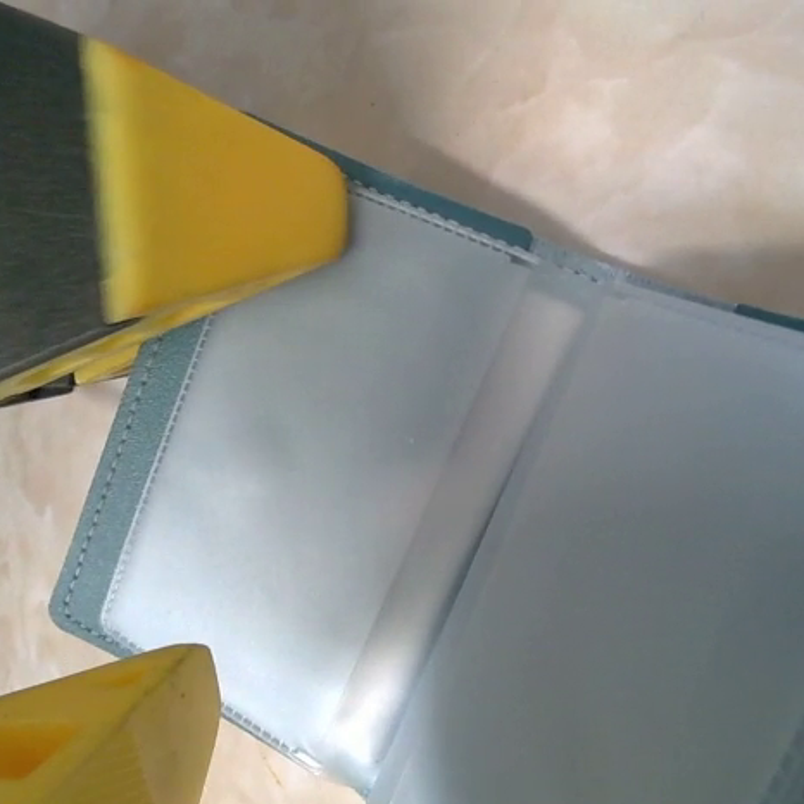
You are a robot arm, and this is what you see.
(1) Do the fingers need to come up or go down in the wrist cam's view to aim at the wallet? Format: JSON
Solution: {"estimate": "up"}
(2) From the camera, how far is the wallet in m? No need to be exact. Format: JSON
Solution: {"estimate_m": 0.10}
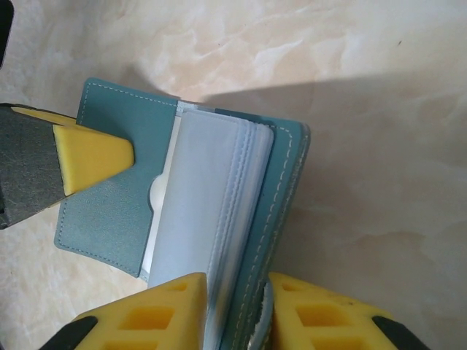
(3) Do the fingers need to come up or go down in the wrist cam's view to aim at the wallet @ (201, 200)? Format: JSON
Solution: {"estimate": "up"}
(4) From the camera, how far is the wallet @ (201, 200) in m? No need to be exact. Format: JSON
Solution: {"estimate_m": 0.11}
